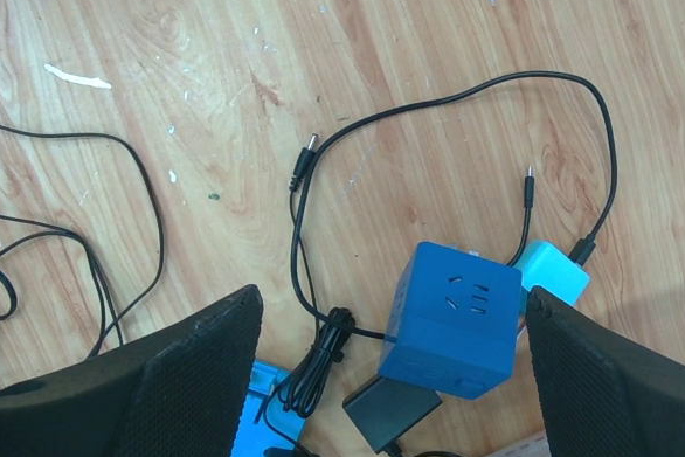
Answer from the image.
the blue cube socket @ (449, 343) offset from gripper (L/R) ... 0.9 inches to the right
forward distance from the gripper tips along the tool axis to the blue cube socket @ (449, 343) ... 1.3 inches
